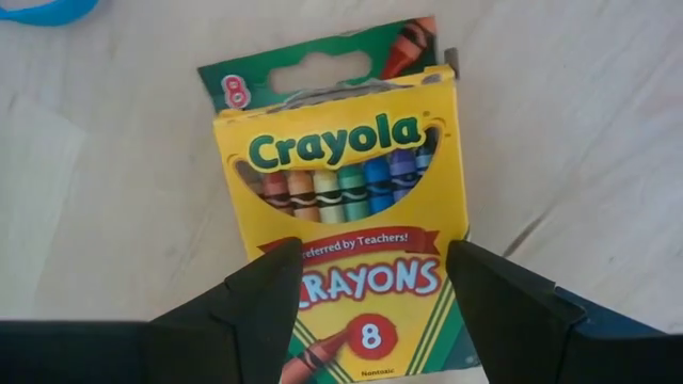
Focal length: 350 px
Input: Farther one, the spot at [286, 328] or the spot at [333, 306]?
Output: The spot at [333, 306]
Input: Can you tell how far the spot at [257, 245] is from the camera, in centimetres?
Output: 10.6 cm
Input: Give the depth of the spot at [529, 138] relative to the camera. (Unit: centimetres)
Output: 10.2 cm
Input: Distance of the spot at [529, 138] relative to the spot at [333, 306], in centimetres?
Output: 7.9 cm
Input: How far is the spot at [63, 132] from me, looking through this camera, in centimetres?
Output: 11.3 cm
Input: So how far away from us is the spot at [157, 104] in this picture, in centimetres?
Output: 10.8 cm
